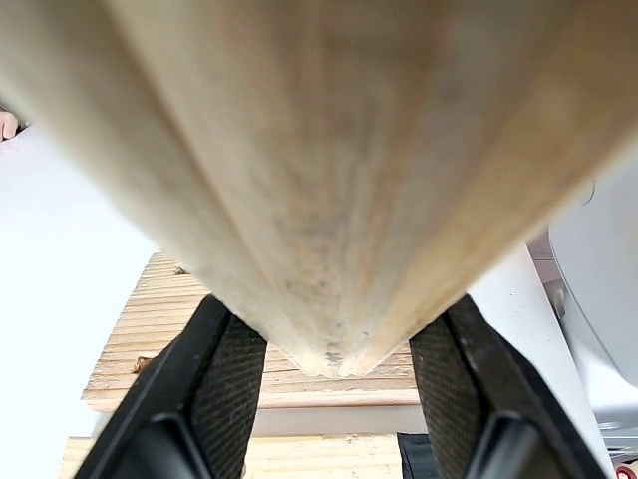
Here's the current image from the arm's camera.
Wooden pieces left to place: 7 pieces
Query: how far apart pixel [17, 327] and the spot seen at [329, 170]
Give it in millimetres. A rough figure will do. Format: JSON
Result: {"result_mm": 424}
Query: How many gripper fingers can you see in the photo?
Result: Two fingers
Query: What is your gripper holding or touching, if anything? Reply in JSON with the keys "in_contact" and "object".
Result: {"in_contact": true, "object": "long piece of pale wood"}
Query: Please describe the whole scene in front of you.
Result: A large piece of pale wood fills the upper middle of the view, blurry where it comes close to the camera, with two dark textured gripper fingers on either side of its far end. Beyond it, flat pieces of light wood with visible grain lie on a white surface. A rounded white object stands at the right edge.
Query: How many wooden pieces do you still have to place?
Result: 7 pieces
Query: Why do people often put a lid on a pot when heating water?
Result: A lid keeps heat and steam in, so the water boils sooner.
Query: What's the depth to the spot seen at [329, 170]? Give it in millimetres. A rough figure will do. Format: JSON
Result: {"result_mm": 36}
